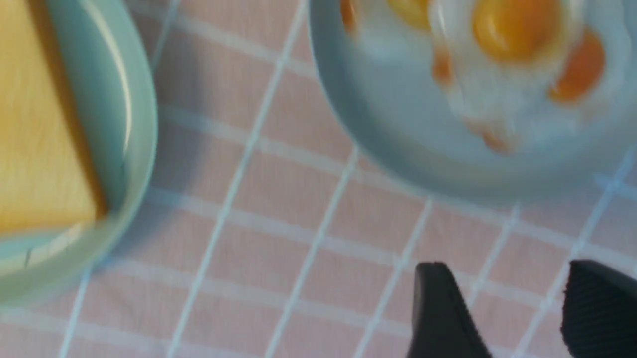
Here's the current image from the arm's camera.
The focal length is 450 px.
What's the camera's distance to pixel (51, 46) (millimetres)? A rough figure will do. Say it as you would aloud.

one hundred seventy millimetres

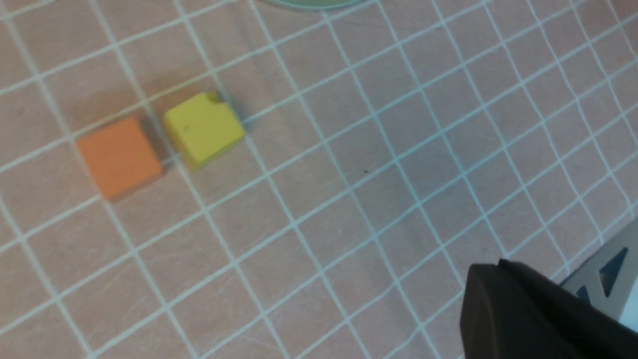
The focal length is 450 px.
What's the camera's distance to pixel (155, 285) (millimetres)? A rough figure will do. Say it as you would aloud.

two hundred eighty-two millimetres

